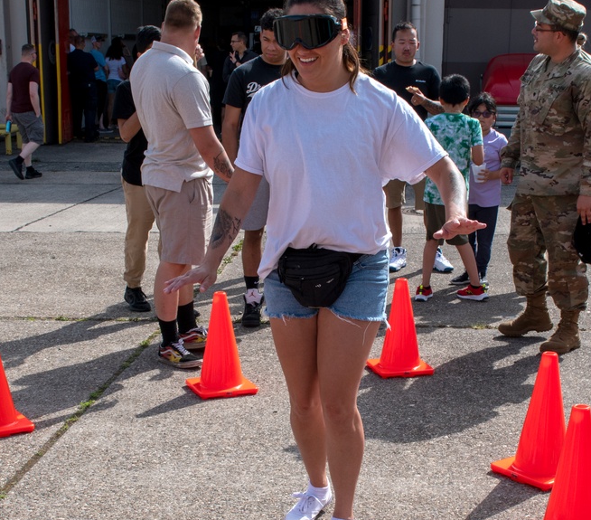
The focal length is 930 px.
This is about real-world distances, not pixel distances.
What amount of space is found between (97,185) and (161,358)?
7252 millimetres

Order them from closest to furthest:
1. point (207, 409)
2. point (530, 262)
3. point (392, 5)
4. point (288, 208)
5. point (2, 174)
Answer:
point (288, 208) < point (207, 409) < point (530, 262) < point (2, 174) < point (392, 5)

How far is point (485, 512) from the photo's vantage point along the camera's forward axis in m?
3.76

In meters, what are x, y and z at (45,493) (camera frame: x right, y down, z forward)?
(-1.06, 0.99, 3.88)

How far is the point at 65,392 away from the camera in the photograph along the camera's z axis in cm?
510

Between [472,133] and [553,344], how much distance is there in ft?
5.42

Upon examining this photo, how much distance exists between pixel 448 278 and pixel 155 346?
8.93ft

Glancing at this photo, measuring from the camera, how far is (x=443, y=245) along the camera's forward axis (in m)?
8.04

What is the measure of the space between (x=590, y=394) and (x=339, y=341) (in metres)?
2.42

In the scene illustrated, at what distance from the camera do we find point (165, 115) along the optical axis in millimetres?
5214

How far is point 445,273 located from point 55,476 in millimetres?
4417

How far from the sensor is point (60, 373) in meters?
5.41

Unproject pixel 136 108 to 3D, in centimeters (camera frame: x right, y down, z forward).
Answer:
(-94, -89, 548)

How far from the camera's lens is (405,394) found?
200 inches

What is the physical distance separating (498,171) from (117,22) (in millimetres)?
16625

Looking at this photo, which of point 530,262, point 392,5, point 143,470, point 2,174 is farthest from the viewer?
point 392,5

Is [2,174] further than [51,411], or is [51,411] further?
[2,174]

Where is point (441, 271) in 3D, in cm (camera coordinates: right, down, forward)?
(121, 10, 775)

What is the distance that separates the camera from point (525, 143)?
225 inches

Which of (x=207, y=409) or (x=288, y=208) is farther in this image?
(x=207, y=409)

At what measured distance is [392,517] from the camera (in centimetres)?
370

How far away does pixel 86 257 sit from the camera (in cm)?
833

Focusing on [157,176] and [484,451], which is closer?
[484,451]
